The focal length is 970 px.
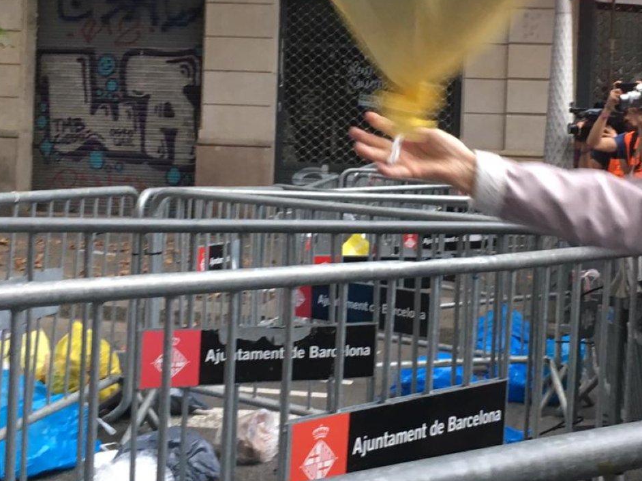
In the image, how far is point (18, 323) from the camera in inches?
119

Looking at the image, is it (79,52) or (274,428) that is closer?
(274,428)

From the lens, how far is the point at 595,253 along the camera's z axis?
3.13 meters

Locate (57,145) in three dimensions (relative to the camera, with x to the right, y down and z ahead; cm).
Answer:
(-395, -145, 1500)

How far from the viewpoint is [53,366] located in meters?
3.98

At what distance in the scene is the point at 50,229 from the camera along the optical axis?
386cm

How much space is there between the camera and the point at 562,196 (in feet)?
6.33

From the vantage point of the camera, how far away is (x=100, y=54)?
14.7 meters

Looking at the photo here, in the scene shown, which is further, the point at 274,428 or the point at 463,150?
the point at 274,428

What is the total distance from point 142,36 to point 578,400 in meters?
12.1

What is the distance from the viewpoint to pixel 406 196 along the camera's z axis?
5.71 m

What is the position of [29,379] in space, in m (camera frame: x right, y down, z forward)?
(-0.90, 0.43, 3.17)

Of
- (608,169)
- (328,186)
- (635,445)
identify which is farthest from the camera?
(328,186)

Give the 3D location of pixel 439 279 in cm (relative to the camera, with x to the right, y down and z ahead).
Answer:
(37, 12, 302)

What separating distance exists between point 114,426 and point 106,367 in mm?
286

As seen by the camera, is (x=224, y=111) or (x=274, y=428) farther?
(x=224, y=111)

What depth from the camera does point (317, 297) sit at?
3.19m

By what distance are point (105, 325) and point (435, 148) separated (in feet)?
13.2

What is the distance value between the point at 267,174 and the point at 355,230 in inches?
414

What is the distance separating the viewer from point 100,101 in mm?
14742

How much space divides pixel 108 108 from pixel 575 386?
12288mm

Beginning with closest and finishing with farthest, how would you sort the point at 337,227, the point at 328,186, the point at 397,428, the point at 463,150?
the point at 463,150
the point at 397,428
the point at 337,227
the point at 328,186

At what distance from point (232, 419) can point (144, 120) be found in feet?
40.7
